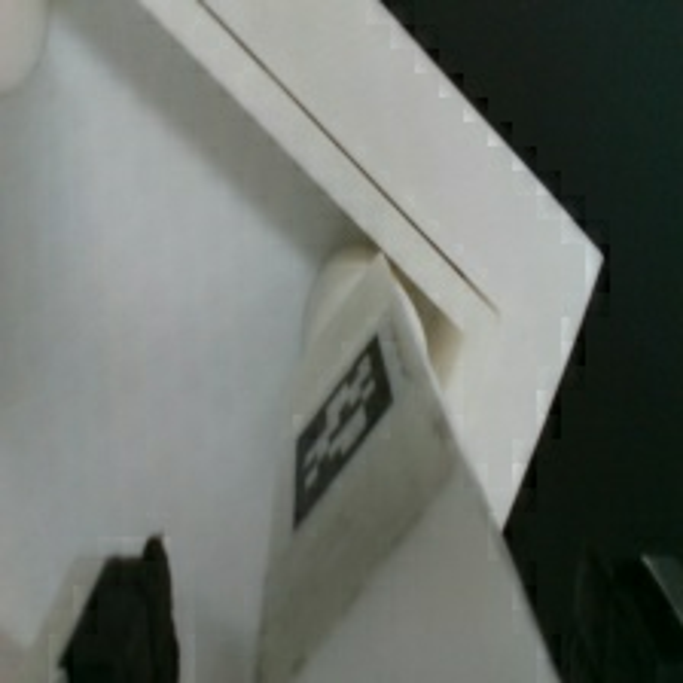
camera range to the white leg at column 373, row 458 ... 7.0 centimetres.
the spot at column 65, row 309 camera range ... 14.5 centimetres.
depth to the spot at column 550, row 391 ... 13.1 centimetres.
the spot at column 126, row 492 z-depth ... 15.5 centimetres.
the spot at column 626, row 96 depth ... 14.9 centimetres.
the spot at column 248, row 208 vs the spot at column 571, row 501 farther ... The spot at column 571, row 501.
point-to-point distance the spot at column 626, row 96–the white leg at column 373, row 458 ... 12.6 centimetres.
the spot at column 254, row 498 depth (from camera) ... 15.8 centimetres.
